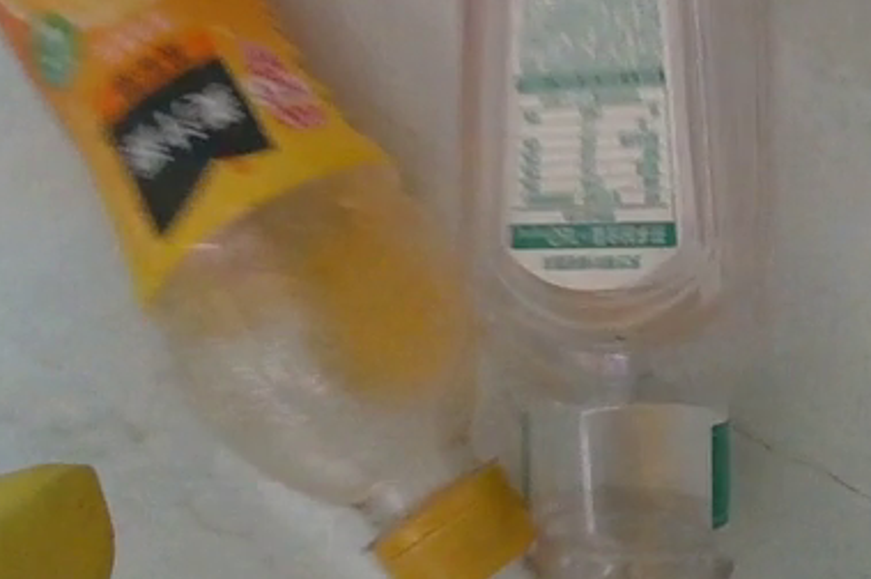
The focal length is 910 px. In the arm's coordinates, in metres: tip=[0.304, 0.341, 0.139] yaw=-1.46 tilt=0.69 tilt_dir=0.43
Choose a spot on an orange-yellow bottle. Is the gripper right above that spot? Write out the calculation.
Orange-yellow bottle: at (217, 194)
Going straight down, the gripper lands at: (623, 436)
Gap right in the image ~ -0.073 m
Gap up in the image ~ 0.046 m
Image right, in the arm's axes = (cos(yaw), sin(yaw)) = (cos(-1.46), sin(-1.46)) = (0.111, -0.994)
Image up, in the arm's axes = (-sin(yaw), cos(yaw)) = (0.994, 0.111)
Move = gap right * image right + gap up * image up = -0.073 * (0.111, -0.994) + 0.046 * (0.994, 0.111) = (0.038, 0.078) m
Goal = tip + move = (0.304, 0.341) + (0.038, 0.078) = (0.342, 0.419) m
Length of the move = sqrt(0.038**2 + 0.078**2) = 0.087 m
Lined up (within 0.02 m)? 0.087 >= 0.02, so no
